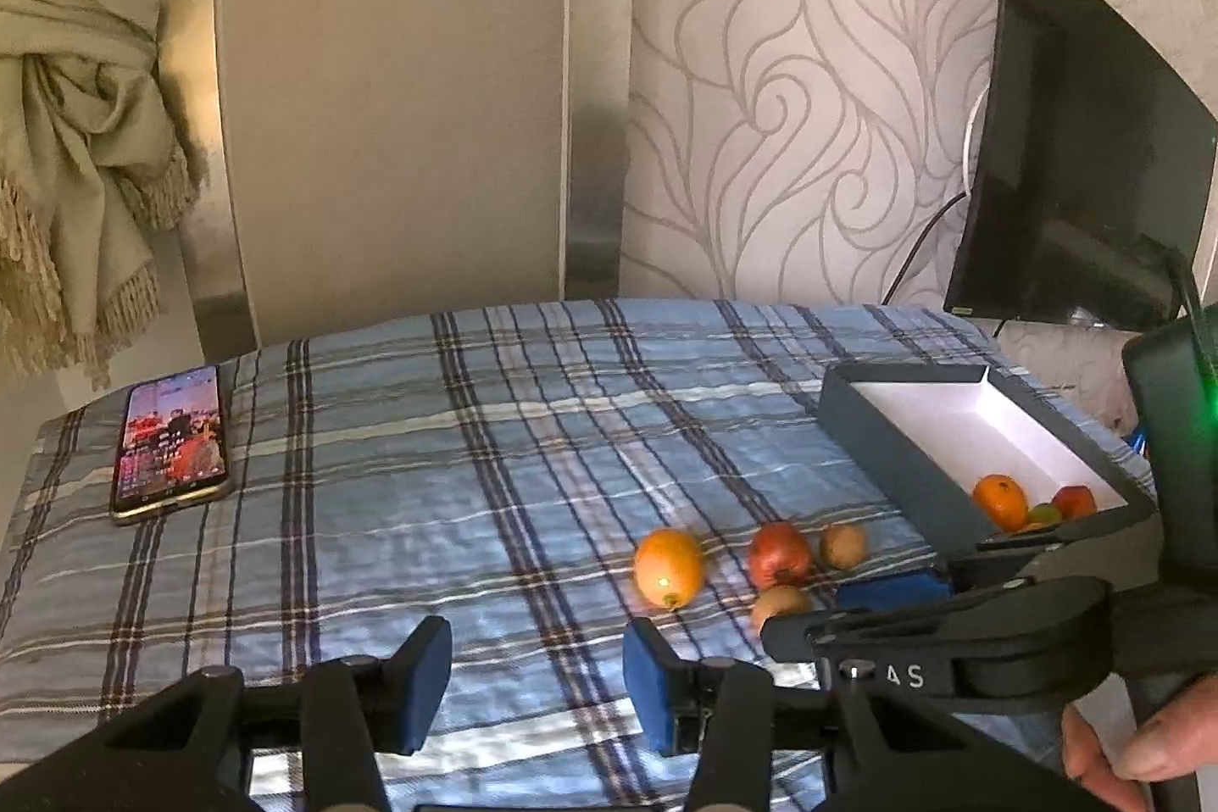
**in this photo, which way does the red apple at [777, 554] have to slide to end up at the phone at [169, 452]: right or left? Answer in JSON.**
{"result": "left"}

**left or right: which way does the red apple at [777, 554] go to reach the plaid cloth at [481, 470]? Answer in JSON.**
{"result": "left"}

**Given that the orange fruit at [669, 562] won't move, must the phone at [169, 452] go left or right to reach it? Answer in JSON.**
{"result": "right"}

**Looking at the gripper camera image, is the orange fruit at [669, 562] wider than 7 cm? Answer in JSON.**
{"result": false}

